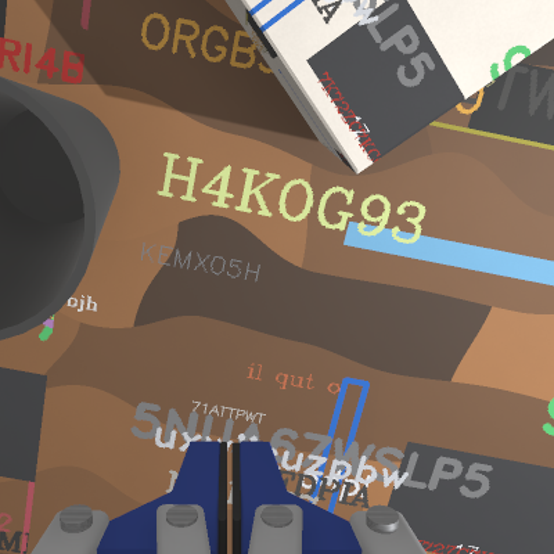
dist point column 183, row 274 to point column 87, row 60? Give it in cm. Round it. Say it as you would aloud. Answer: nine centimetres
dist point column 140, row 414 to point column 53, row 173? Give it in cm. Round it. Say it as you would aloud. Answer: twelve centimetres
dist point column 96, row 443 to point column 72, row 277? Give it in cm. Round it. Say it as you would aloud. Answer: fifteen centimetres
